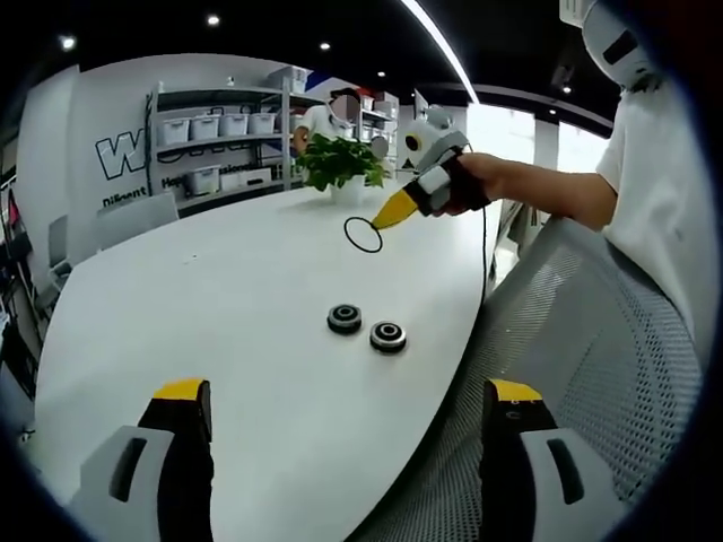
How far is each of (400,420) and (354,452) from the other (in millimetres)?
52

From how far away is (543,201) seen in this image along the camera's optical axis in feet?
0.788

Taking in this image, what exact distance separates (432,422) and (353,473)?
90 mm

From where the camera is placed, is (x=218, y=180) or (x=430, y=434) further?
(x=218, y=180)

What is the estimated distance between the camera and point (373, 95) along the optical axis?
152.12 inches

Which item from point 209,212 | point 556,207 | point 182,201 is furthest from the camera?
point 182,201

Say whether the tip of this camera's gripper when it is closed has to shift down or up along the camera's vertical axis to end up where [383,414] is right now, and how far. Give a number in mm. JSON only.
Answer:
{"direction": "down", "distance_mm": 70}

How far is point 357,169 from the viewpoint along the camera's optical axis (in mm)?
862

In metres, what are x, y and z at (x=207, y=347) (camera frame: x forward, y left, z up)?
(0.253, 0.193, -0.092)

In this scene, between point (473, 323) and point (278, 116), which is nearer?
point (473, 323)

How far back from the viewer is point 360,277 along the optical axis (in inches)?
16.50

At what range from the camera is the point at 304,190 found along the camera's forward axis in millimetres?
1366

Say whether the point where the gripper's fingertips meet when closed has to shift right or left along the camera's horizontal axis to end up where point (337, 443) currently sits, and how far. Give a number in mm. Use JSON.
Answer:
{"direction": "left", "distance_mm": 21}

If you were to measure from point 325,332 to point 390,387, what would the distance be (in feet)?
0.366

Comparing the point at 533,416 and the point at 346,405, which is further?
the point at 346,405

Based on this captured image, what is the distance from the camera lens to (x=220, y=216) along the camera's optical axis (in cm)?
87.7

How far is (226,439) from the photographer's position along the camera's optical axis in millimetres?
153

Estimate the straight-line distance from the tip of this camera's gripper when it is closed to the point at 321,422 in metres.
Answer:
0.107

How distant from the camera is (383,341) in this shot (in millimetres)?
255

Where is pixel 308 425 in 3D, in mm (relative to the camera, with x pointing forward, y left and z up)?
(180, 44, -134)

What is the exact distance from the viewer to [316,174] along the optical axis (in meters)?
0.879

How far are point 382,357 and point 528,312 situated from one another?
0.188m

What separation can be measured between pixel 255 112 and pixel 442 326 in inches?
128.91

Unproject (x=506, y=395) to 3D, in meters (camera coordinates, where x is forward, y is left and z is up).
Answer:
(0.081, -0.066, -0.054)

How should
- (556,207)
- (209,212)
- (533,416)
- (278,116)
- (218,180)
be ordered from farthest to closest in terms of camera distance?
(278,116), (218,180), (209,212), (556,207), (533,416)

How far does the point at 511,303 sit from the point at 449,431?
0.201 metres

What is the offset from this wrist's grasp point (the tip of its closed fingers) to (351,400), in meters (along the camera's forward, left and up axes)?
(0.091, 0.009, -0.061)
